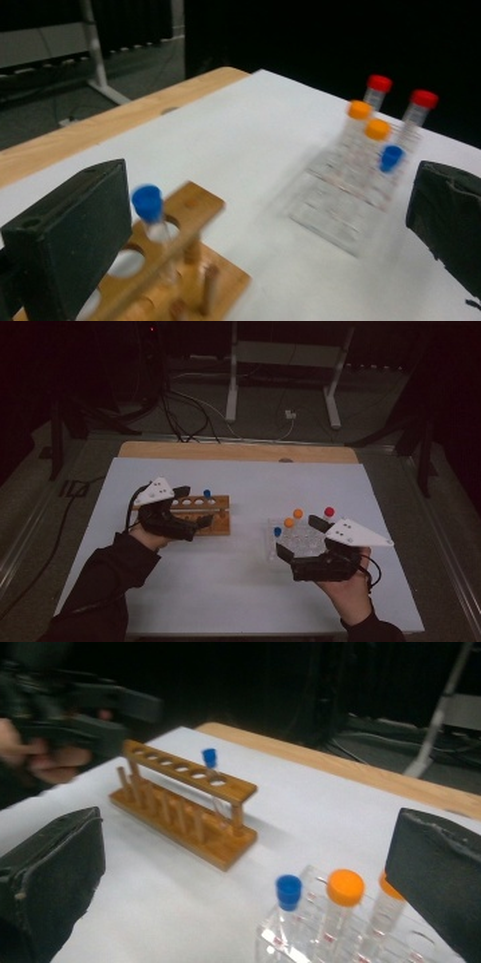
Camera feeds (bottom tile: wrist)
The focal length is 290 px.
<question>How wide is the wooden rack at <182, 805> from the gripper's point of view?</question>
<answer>around 10.2cm</answer>
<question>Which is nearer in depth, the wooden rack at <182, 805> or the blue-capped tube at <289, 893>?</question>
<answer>the blue-capped tube</answer>
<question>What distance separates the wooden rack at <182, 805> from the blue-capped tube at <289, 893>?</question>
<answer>around 19.8cm</answer>
